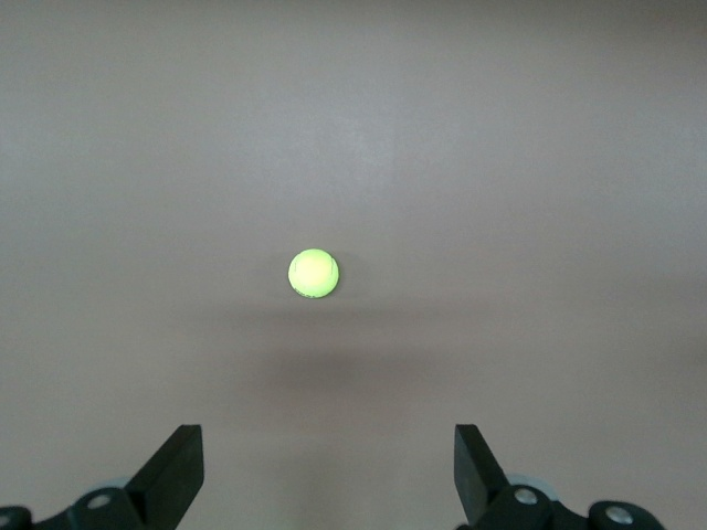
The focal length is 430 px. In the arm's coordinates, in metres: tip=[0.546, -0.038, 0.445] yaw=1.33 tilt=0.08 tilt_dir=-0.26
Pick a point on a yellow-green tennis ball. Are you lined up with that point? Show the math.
Yellow-green tennis ball: at (313, 275)
Where the gripper would land: (350, 260)
Gap right in the image ≈ -0.047 m
Gap up in the image ≈ -0.011 m
Image right, in the arm's axes = (cos(yaw), sin(yaw)) = (cos(1.33), sin(1.33)) = (0.238, 0.971)
Image up, in the arm's axes = (-sin(yaw), cos(yaw)) = (-0.971, 0.238)
Move = gap right × image right + gap up × image up = -0.047 × (0.238, 0.971) + (-0.011) × (-0.971, 0.238) = (-0.001, -0.048) m
New position = tip + move = (0.546, -0.038) + (-0.001, -0.048) = (0.545, -0.086) m
Distance to move = √((-0.001)² + (-0.048)²) = 0.048 m
Lined up (within 0.02 m)? 0.048 ≥ 0.02, so no
